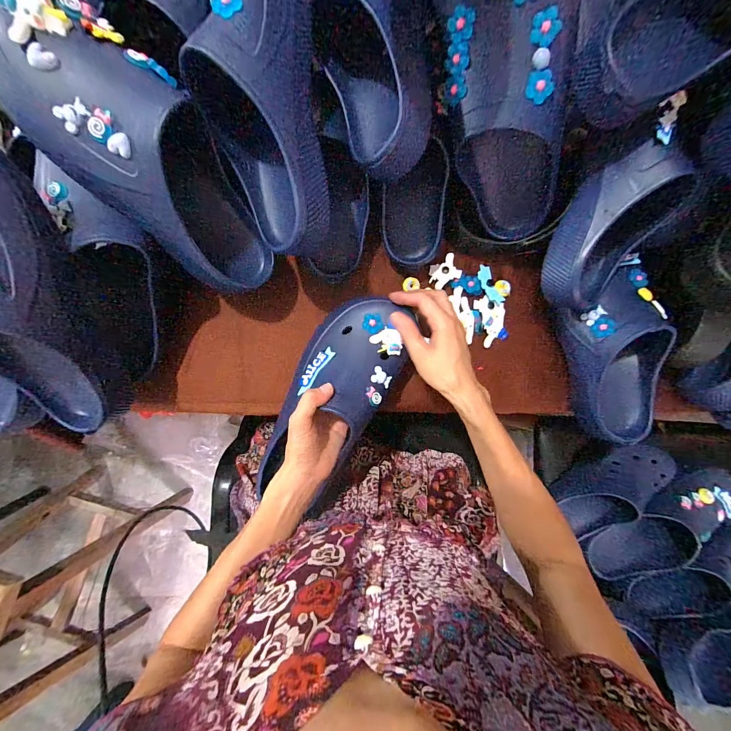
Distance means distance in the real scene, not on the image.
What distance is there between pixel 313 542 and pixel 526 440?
1.816 feet

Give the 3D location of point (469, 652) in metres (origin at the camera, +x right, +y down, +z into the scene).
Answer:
(0.069, 0.190, 0.221)

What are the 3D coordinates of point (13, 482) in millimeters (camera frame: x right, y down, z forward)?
(-1160, 386, 1098)

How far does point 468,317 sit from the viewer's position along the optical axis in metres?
0.47

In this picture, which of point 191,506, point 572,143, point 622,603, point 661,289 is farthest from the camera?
point 191,506

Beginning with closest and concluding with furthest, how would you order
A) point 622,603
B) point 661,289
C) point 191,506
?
1. point 661,289
2. point 622,603
3. point 191,506

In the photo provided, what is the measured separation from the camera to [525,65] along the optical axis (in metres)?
0.31

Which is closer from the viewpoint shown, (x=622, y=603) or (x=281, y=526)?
(x=281, y=526)

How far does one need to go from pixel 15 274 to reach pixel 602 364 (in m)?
0.62

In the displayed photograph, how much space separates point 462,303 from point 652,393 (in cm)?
27.0

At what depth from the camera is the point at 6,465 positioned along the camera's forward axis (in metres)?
1.08

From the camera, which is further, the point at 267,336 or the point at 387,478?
the point at 387,478

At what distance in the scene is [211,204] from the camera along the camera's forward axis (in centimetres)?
35.9

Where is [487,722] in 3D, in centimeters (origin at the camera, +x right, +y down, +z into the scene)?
(6.7, 19.7, 18.3)

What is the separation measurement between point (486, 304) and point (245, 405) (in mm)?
367

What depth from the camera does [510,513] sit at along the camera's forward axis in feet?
1.24

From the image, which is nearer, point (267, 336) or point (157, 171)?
point (157, 171)

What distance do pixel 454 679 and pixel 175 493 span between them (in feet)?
3.60

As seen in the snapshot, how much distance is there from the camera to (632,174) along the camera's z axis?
34.4cm

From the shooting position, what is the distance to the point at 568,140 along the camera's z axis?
360 millimetres

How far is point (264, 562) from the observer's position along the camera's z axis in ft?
1.08

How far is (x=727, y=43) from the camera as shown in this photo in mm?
281

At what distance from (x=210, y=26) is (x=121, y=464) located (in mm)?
1230
